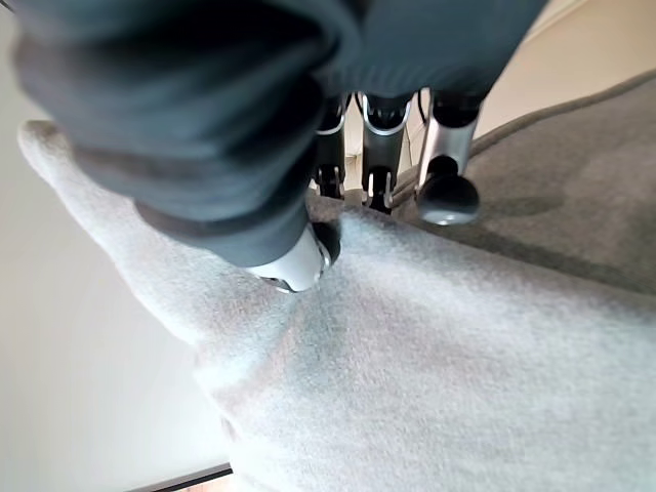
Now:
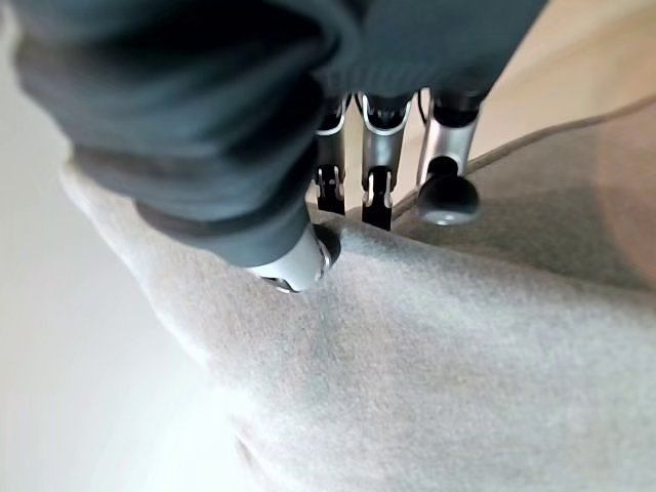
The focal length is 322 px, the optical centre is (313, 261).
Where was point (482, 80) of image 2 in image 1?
on the gripper
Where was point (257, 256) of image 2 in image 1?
on the gripper
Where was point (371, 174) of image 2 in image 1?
on the gripper
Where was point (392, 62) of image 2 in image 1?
on the gripper
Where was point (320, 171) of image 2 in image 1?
on the gripper
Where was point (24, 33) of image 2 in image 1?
on the gripper
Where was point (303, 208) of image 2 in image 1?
on the gripper
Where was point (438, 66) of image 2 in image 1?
on the gripper
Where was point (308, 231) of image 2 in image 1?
on the gripper
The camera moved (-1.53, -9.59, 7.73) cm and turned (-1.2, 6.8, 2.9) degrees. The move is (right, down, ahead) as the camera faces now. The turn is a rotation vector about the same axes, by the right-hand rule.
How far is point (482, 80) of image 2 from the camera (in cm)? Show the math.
Match in image 1: it moves with the camera, so can't triangulate
Estimated depth ≈ 7.6 cm
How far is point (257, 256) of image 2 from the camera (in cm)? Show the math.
Match in image 1: it moves with the camera, so can't triangulate
Estimated depth ≈ 7.5 cm
